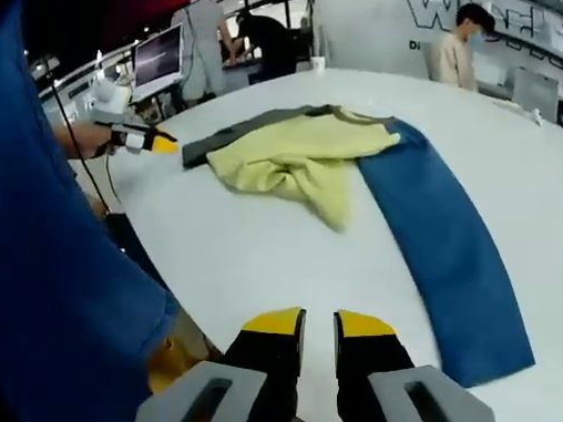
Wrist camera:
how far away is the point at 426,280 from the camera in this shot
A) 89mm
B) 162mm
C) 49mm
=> B) 162mm
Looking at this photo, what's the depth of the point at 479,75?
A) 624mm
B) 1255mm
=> B) 1255mm
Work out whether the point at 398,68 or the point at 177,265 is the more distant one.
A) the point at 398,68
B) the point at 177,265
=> A) the point at 398,68
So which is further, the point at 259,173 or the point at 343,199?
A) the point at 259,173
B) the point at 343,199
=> A) the point at 259,173
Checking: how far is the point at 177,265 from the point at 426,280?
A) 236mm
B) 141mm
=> A) 236mm
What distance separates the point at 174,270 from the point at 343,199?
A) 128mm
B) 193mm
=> B) 193mm
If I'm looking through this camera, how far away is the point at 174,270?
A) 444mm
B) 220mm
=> B) 220mm
